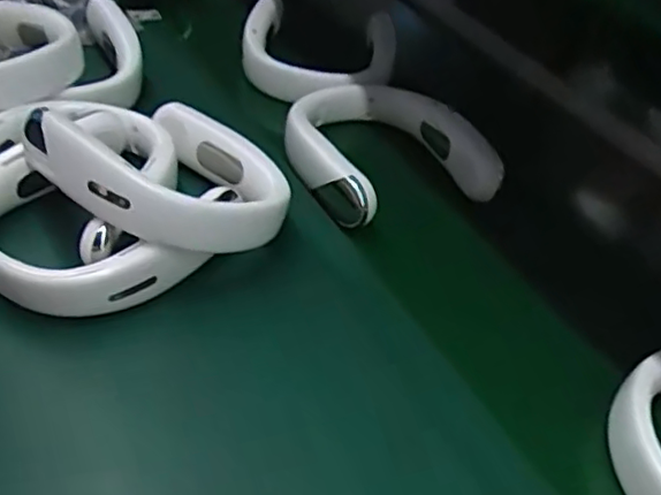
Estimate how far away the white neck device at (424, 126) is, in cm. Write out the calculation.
Edges: (288, 161), (503, 162)
Real span ≈ 22.3 cm
Span in pixels = √((503 - 288)² + (162 - 161)²) = 215 px
Focal length ≈ 670 px
Distance from the camera = focal length · real span / span in pixels = 670 · 22.3 / 215 = 69.5 cm
